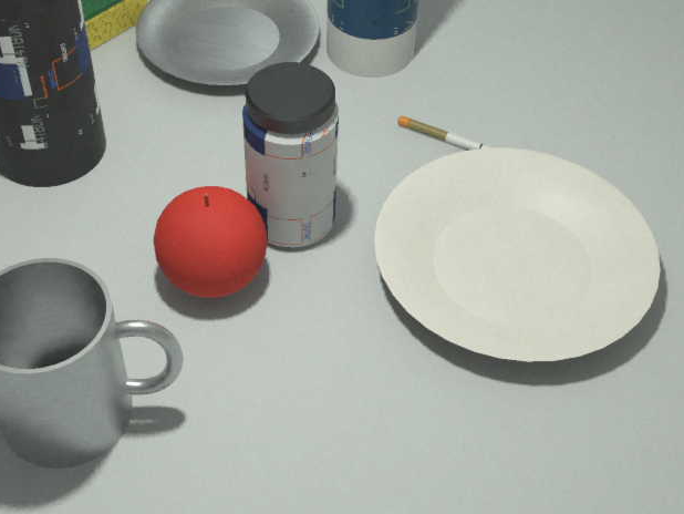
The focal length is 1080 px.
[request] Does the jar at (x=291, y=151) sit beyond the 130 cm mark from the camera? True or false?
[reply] False.
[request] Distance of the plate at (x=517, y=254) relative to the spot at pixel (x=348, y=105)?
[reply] 20.3 cm.
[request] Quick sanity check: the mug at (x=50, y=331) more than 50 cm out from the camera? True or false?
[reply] True.
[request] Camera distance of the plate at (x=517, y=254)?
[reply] 78.4 cm.
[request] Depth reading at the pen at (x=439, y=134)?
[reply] 86.2 cm.
